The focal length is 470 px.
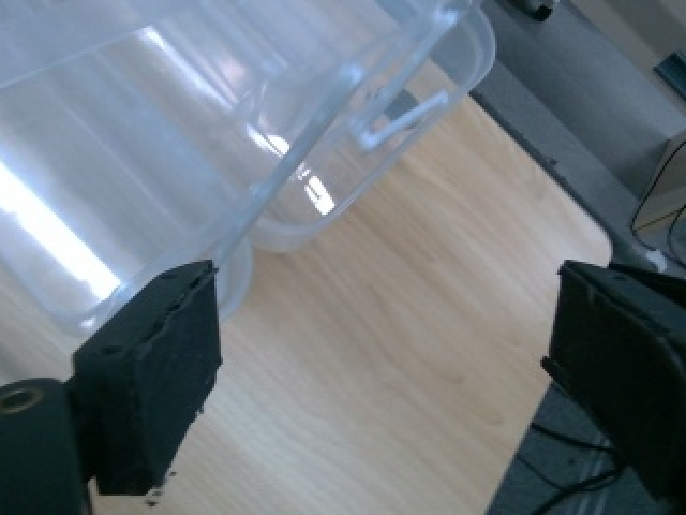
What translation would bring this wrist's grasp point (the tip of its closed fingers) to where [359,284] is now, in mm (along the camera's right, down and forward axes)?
(2, 11, 231)

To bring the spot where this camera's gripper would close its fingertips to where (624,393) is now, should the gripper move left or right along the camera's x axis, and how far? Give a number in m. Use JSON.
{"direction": "right", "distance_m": 0.036}

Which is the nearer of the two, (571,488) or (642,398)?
(642,398)

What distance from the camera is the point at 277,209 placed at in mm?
342

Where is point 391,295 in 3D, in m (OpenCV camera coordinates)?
(0.036, 0.028, 0.349)

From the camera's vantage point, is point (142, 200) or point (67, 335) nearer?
point (67, 335)

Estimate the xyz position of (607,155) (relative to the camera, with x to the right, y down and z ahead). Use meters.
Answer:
(0.905, -0.348, 1.577)

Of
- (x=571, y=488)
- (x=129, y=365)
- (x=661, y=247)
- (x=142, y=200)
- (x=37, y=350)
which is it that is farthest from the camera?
(x=661, y=247)

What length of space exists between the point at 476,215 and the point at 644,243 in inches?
52.99

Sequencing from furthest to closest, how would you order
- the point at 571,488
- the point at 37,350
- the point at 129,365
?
1. the point at 571,488
2. the point at 37,350
3. the point at 129,365

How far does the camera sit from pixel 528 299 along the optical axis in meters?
0.397

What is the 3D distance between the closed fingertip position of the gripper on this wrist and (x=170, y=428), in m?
0.056

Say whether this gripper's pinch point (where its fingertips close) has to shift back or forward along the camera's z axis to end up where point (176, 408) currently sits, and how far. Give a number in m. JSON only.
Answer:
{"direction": "back", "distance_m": 0.034}

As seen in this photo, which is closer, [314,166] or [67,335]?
[67,335]

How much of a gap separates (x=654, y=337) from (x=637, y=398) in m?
0.011

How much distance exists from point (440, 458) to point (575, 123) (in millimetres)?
1572

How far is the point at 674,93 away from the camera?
120.6 cm

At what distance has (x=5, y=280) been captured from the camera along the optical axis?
10.06 inches

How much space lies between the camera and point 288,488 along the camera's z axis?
274mm

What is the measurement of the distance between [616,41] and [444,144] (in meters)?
1.119

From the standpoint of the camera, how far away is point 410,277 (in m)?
0.361

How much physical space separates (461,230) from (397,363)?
136 mm

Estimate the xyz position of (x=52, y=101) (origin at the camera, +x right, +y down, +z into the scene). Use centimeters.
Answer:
(-19.1, -10.2, 30.4)

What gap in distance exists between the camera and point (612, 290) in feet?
0.261

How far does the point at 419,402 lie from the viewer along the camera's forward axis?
0.325 meters

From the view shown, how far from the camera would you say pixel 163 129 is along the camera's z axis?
0.326 meters

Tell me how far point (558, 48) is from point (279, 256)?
1.789m
